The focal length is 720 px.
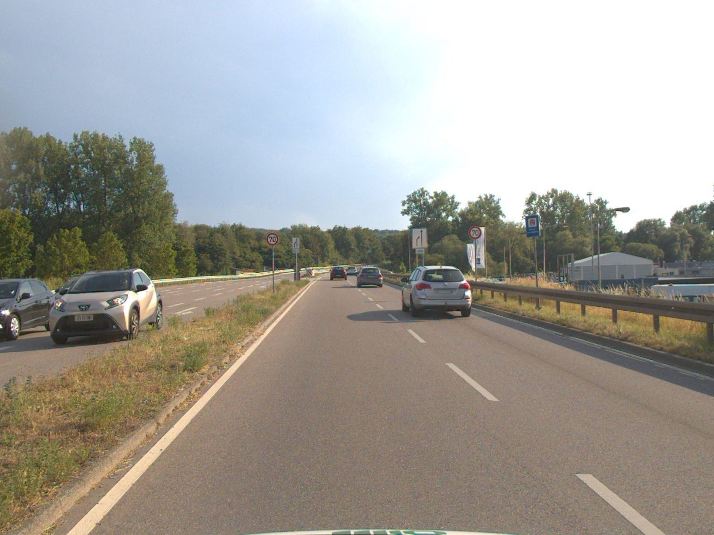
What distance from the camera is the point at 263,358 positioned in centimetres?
1214

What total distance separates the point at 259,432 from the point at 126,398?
1301 millimetres

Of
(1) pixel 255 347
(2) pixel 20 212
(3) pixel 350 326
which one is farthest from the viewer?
(2) pixel 20 212

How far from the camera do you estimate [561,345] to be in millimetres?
14225

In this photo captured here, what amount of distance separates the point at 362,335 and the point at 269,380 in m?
6.55

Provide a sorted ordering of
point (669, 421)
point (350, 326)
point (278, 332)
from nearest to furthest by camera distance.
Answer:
point (669, 421) < point (278, 332) < point (350, 326)

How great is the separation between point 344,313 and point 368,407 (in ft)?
51.2

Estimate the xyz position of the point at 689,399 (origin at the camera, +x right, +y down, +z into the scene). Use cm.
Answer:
(388, 146, 844)

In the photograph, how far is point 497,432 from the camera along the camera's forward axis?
22.3 feet

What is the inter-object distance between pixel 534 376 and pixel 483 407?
2.55 metres

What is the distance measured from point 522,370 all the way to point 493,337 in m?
5.01

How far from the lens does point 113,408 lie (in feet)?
20.3

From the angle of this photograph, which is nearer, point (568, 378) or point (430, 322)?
point (568, 378)

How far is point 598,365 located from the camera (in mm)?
11145

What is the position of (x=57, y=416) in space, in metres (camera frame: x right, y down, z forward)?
(-2.83, 1.34, 6.80)

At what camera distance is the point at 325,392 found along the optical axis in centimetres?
884

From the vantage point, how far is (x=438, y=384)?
9.44 metres

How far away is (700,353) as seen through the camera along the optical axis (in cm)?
1117

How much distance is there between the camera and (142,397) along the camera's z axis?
7254 mm

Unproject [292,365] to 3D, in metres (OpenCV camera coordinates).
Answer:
(-1.00, 1.46, 11.19)

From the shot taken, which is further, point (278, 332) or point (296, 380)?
point (278, 332)

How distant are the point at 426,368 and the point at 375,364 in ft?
2.82
